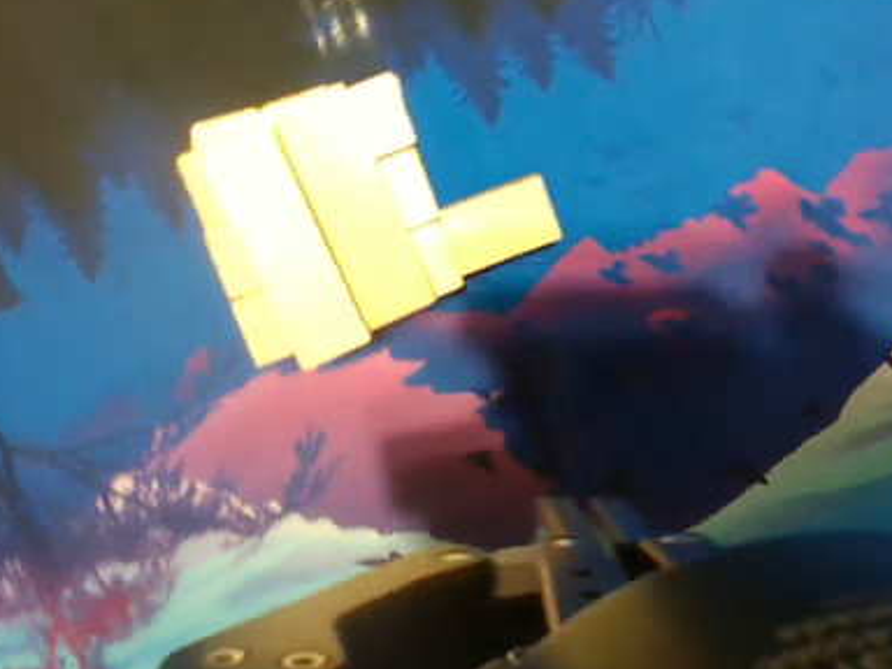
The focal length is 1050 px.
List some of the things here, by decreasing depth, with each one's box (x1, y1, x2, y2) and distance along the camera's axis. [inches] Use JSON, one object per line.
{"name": "yellow wooden block", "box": [439, 174, 562, 276], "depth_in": 14.9}
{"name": "yellow wooden block", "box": [411, 221, 465, 297], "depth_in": 13.8}
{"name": "yellow wooden block", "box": [230, 290, 293, 367], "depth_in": 13.7}
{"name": "yellow wooden block", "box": [379, 146, 439, 228], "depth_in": 13.6}
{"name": "yellow wooden block", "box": [204, 225, 260, 297], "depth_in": 13.5}
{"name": "yellow wooden block", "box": [346, 72, 418, 158], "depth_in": 13.5}
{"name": "yellow wooden block", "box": [177, 151, 228, 230], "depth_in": 13.4}
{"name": "yellow wooden block", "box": [265, 91, 434, 330], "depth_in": 13.2}
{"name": "yellow wooden block", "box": [197, 114, 369, 369], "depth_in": 13.0}

